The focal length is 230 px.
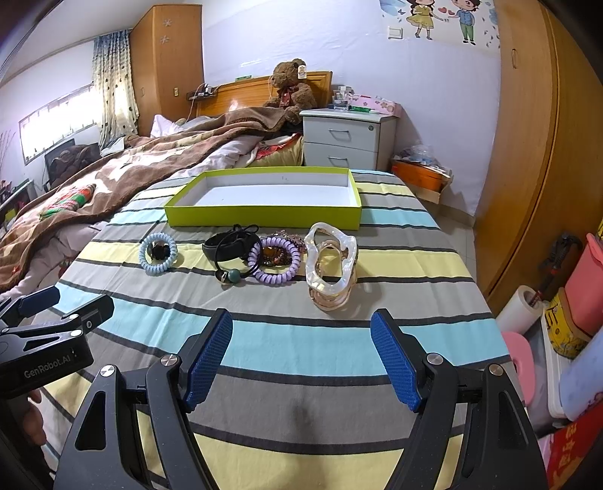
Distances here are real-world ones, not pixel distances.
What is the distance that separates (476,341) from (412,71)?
1474mm

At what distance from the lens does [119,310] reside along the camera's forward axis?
18.8 centimetres

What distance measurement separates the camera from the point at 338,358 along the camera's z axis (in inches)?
6.28

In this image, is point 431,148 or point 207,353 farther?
point 431,148

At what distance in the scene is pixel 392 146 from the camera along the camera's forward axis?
3.881ft

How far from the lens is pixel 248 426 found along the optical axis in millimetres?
119

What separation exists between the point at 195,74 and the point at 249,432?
2.648m

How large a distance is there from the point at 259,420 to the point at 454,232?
1.423 metres

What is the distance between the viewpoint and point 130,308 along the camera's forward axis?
0.629ft

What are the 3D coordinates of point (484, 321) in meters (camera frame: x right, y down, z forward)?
(0.181, 0.066, 0.166)

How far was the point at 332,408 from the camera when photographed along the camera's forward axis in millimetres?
129

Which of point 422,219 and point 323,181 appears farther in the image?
point 323,181

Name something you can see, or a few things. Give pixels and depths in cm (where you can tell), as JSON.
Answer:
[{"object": "purple coil tie", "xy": [276, 260]}, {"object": "light-blue coil hair tie", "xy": [158, 254]}, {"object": "lime-green shallow box", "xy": [264, 215], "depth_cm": 28.9}, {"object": "black band", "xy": [230, 245]}, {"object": "paper roll", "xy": [520, 307]}, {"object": "white nightstand", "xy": [349, 138], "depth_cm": 95.7}]

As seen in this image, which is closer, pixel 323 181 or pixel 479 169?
pixel 323 181

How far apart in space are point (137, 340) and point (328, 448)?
0.180m

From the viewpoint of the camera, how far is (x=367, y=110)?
3.415 feet

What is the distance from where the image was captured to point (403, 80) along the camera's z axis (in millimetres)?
988

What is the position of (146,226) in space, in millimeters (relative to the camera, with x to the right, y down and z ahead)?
(-248, -45, 317)
